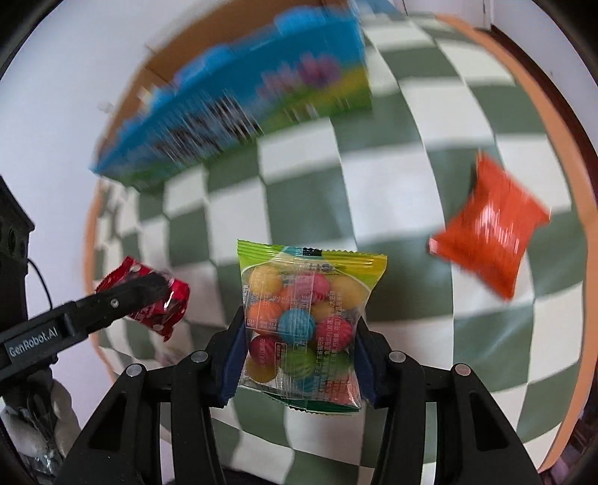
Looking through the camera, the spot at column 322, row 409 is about 3.8 inches away.
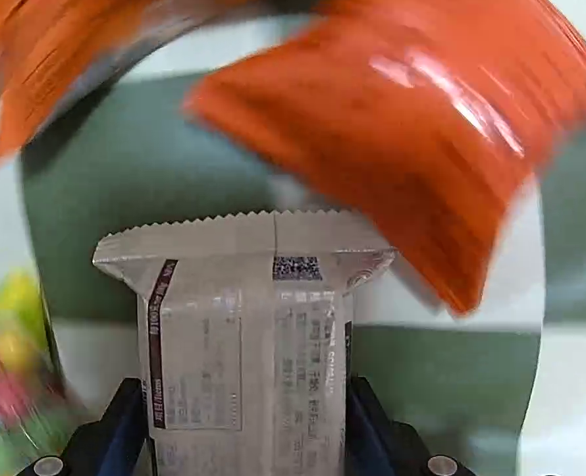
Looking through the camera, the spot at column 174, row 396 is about 3.2 inches away.
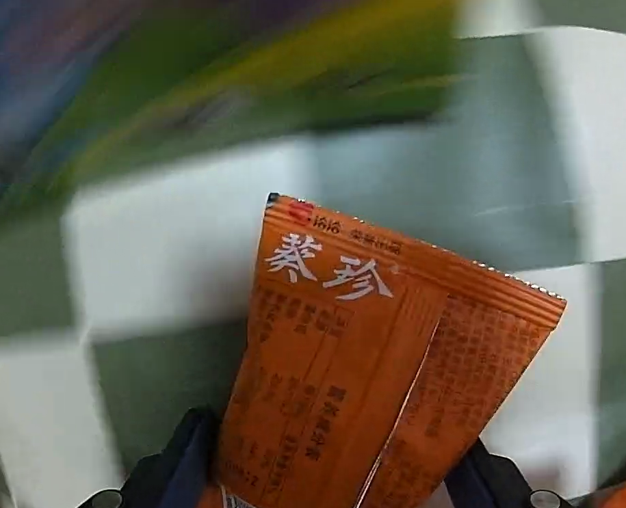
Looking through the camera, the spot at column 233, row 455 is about 3.6 inches away.
